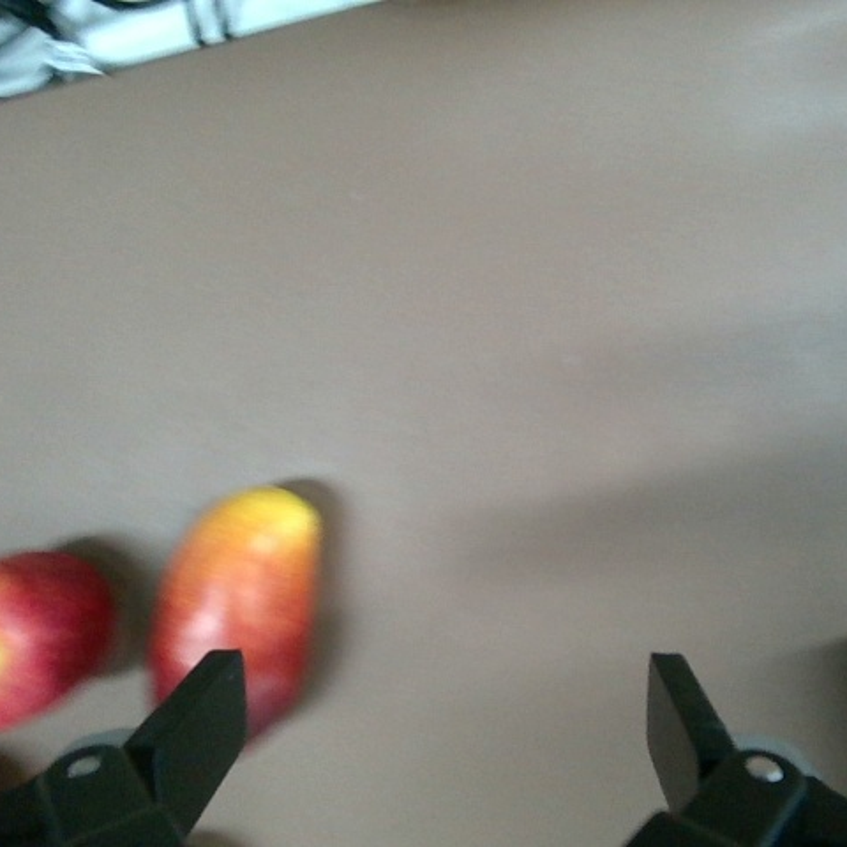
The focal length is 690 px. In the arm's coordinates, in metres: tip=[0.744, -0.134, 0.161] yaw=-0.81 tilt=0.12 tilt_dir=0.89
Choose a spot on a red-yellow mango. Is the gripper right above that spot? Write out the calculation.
Red-yellow mango: at (237, 599)
Going straight down, the gripper lands at: (474, 572)
Offset right in the picture ≈ -0.094 m
Offset up in the picture ≈ 0.000 m
Picture right, in the arm's axes = (cos(yaw), sin(yaw)) = (cos(-0.81), sin(-0.81)) = (0.689, -0.724)
Picture up, in the arm's axes = (-sin(yaw), cos(yaw)) = (0.724, 0.689)
Move = offset right · picture right + offset up · picture up = -0.094 · (0.689, -0.724) + 0.000 · (0.724, 0.689) = (-0.065, 0.068) m
Target = tip + move = (0.744, -0.134) + (-0.065, 0.068) = (0.679, -0.066) m
Distance to move = √((-0.065)² + 0.068²) = 0.094 m
Lined up (within 0.02 m)? 0.094 ≥ 0.02, so no
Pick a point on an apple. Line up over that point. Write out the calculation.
Apple: at (7, 639)
Going straight down, the gripper lands at: (474, 572)
Offset right in the picture ≈ -0.185 m
Offset up in the picture ≈ -0.014 m
Picture right, in the arm's axes = (cos(yaw), sin(yaw)) = (cos(-0.81), sin(-0.81)) = (0.689, -0.724)
Picture up, in the arm's axes = (-sin(yaw), cos(yaw)) = (0.724, 0.689)
Move = offset right · picture right + offset up · picture up = -0.185 · (0.689, -0.724) + (-0.014) · (0.724, 0.689) = (-0.138, 0.124) m
Target = tip + move = (0.744, -0.134) + (-0.138, 0.124) = (0.606, -0.010) m
Distance to move = √((-0.138)² + 0.124²) = 0.186 m
Lined up already (within 0.02 m)? 0.186 ≥ 0.02, so no
